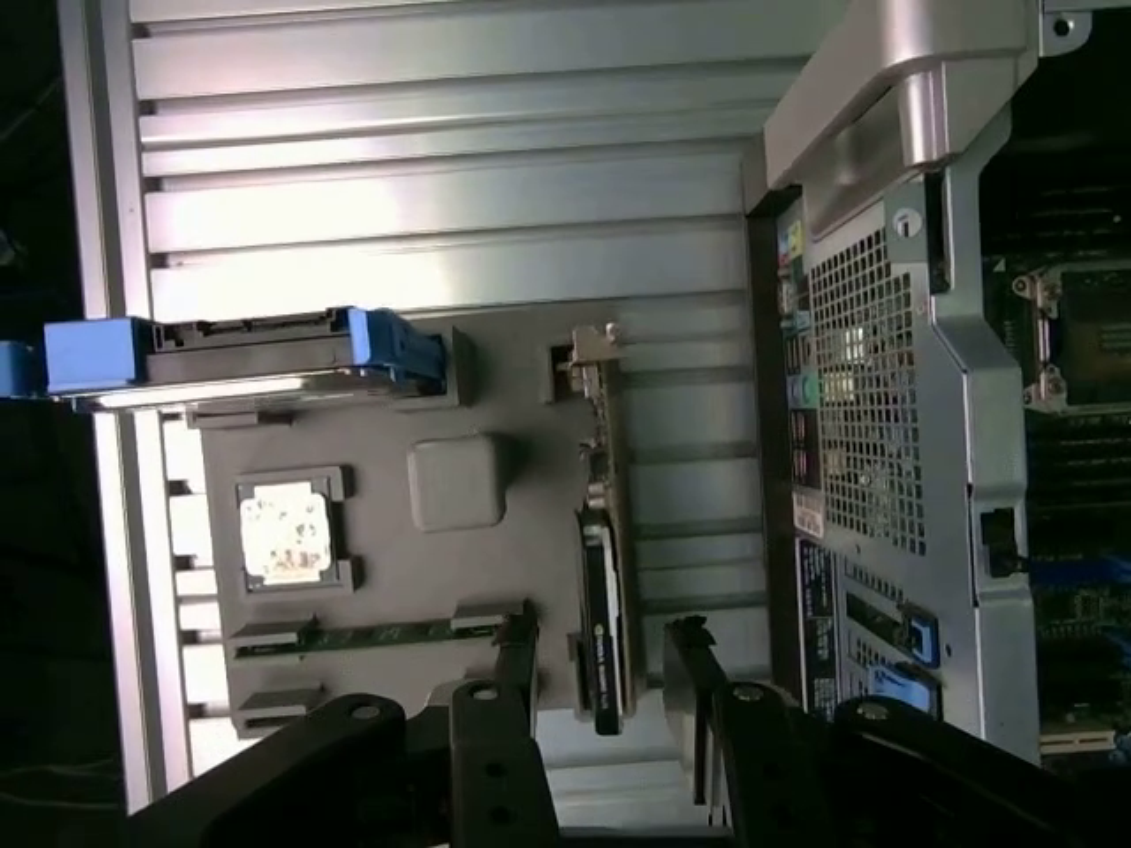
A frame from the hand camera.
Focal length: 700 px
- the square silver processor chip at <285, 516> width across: 4.3 centimeters
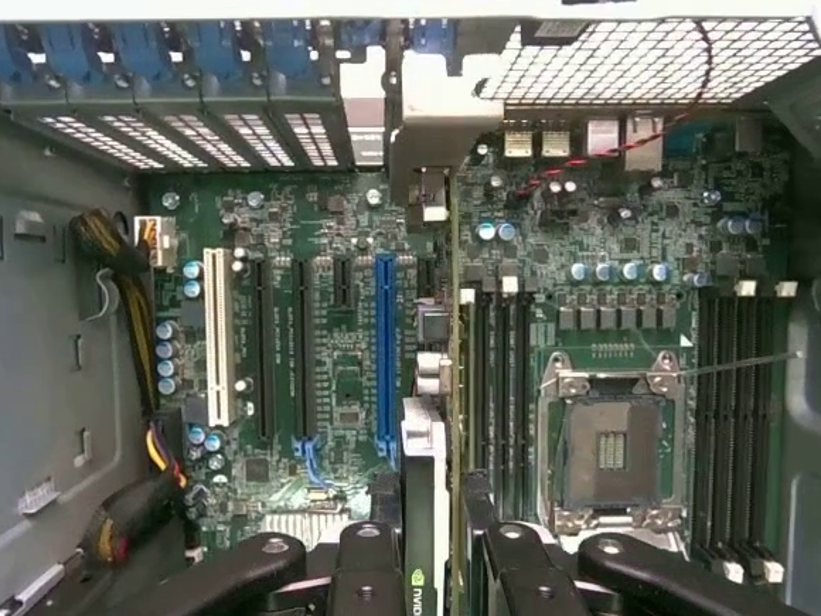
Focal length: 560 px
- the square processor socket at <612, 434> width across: 4.6 centimeters
